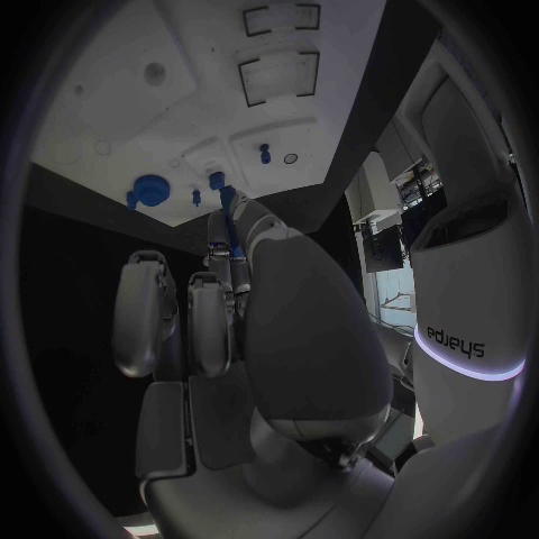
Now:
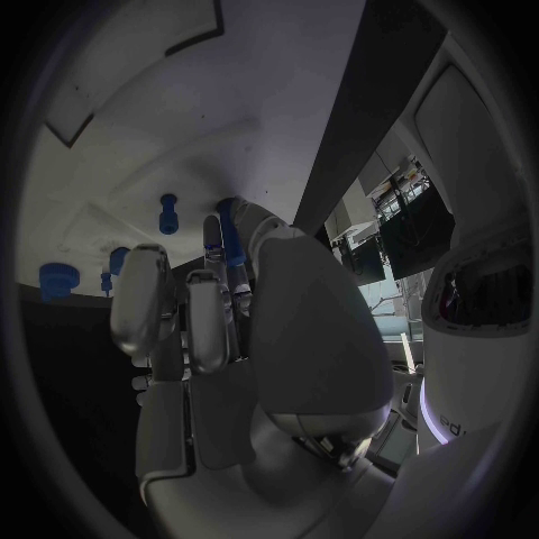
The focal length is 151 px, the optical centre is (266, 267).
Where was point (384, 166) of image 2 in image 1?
[408, 155]
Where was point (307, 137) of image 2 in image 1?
[336, 126]
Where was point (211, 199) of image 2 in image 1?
[284, 151]
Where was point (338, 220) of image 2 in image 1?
[362, 202]
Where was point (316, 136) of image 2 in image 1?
[341, 126]
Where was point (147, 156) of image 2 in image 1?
[263, 120]
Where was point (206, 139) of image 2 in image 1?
[292, 120]
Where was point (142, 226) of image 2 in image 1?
[240, 158]
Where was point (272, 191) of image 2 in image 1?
[315, 154]
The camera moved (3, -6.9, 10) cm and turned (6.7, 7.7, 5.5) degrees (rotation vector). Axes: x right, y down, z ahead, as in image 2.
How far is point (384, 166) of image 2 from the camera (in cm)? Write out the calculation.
Match in image 1: (408, 155)
Lens distortion: too large to triangulate
Depth ≈ 66.3 cm
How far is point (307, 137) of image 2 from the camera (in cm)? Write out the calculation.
Match in image 1: (336, 126)
Lens distortion: too large to triangulate
Depth ≈ 9.4 cm
